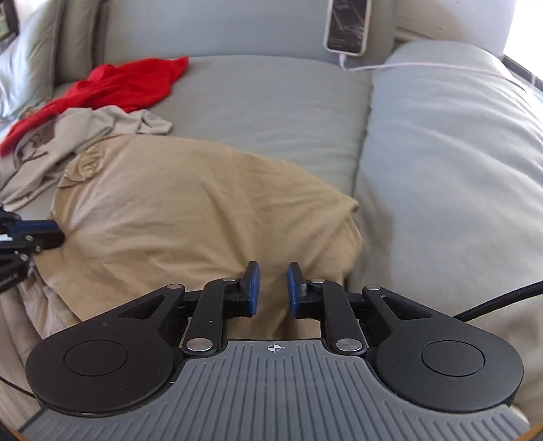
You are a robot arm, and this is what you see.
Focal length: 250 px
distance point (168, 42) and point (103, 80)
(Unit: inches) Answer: 11.0 in.
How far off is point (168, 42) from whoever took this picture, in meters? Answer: 0.539 m.
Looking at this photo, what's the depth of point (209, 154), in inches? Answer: 7.9 in.
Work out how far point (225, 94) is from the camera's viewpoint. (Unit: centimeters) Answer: 38.8 cm.
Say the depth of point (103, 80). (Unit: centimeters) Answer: 36.7 cm.
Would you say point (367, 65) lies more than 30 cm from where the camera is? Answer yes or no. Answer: Yes.
